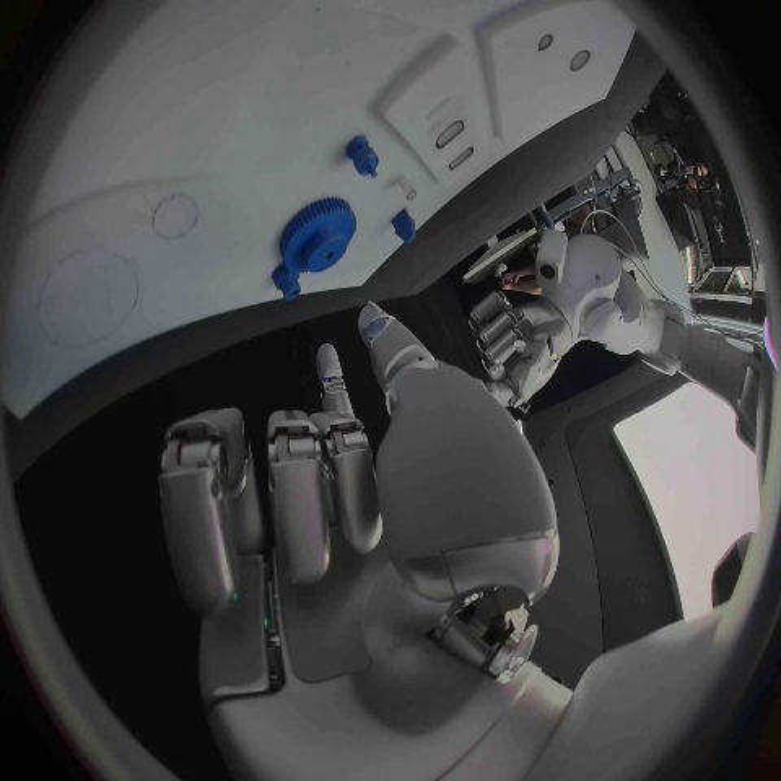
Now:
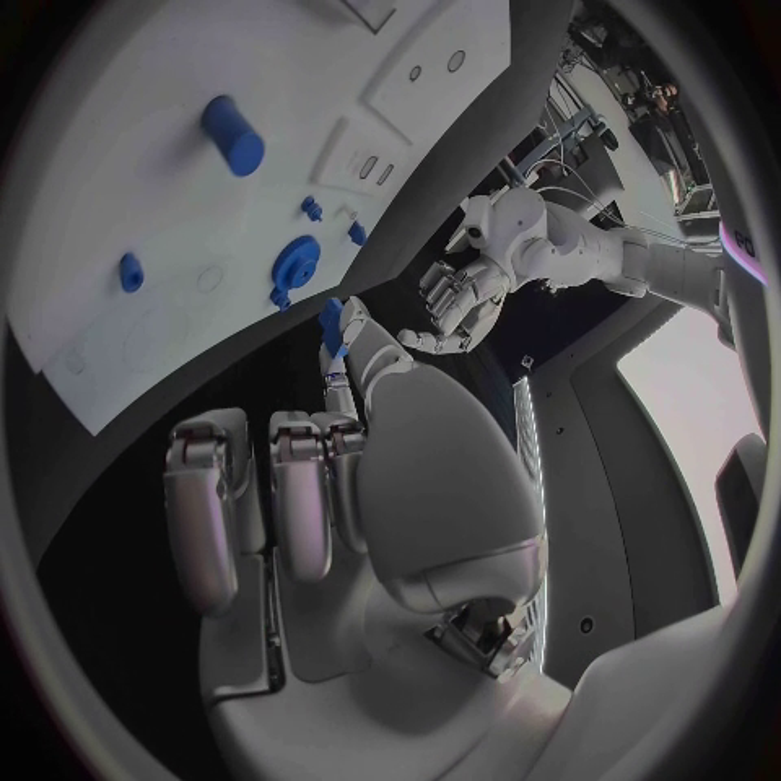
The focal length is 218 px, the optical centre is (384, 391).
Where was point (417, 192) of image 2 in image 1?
[471, 202]
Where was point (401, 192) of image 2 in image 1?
[458, 195]
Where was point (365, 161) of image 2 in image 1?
[449, 123]
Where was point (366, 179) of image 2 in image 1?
[441, 152]
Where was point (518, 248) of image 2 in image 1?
[588, 304]
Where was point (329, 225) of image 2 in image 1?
[376, 195]
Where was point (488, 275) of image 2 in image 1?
[558, 327]
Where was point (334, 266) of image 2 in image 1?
[364, 258]
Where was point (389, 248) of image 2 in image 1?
[422, 258]
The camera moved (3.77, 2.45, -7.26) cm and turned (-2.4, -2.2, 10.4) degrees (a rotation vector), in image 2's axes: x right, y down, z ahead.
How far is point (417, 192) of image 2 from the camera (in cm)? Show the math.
Same point in image 1: (471, 202)
Lens distortion: too large to triangulate
Estimated depth ≈ 31.9 cm
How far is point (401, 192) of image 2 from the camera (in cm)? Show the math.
Same point in image 1: (458, 195)
Lens distortion: too large to triangulate
Estimated depth ≈ 28.6 cm
